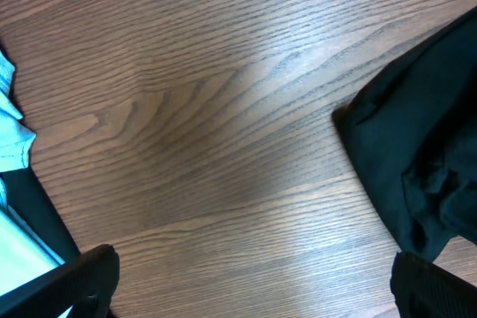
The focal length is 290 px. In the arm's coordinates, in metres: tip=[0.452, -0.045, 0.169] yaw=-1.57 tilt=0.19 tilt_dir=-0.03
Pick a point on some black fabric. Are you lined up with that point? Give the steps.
Black fabric: pixel (437, 124)
Where the gripper would land: (255, 146)
Gap right in the picture ≈ 0.164 m
Gap up in the picture ≈ 0.023 m
Picture right, in the arm's axes = (cos(yaw), sin(yaw)) = (cos(-1.57), sin(-1.57)) = (0.001, -1.000)
Picture up, in the arm's axes = (-sin(yaw), cos(yaw)) = (1.000, 0.001)
Move = gap right × picture right + gap up × picture up = 0.164 × (0.001, -1.000) + 0.023 × (1.000, 0.001) = (0.023, -0.164) m
New position = tip + move = (0.452, -0.045) + (0.023, -0.164) = (0.475, -0.209) m
Length of the move = √(0.023² + (-0.164)²) = 0.166 m
Lined up (within 0.02 m)? 0.166 ≥ 0.02, so no
